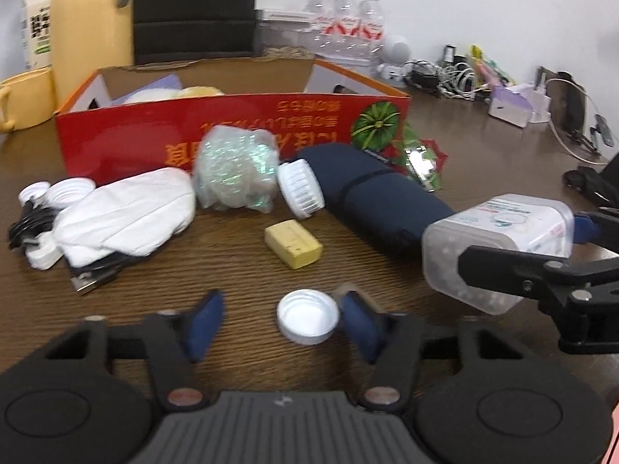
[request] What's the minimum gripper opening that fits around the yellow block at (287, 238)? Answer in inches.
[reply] 0.9 in
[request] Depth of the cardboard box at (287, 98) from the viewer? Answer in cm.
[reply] 26.3 cm
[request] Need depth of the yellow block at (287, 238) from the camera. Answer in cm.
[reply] 20.1 cm
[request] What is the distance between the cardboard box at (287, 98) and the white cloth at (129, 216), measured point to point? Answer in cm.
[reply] 15.4 cm
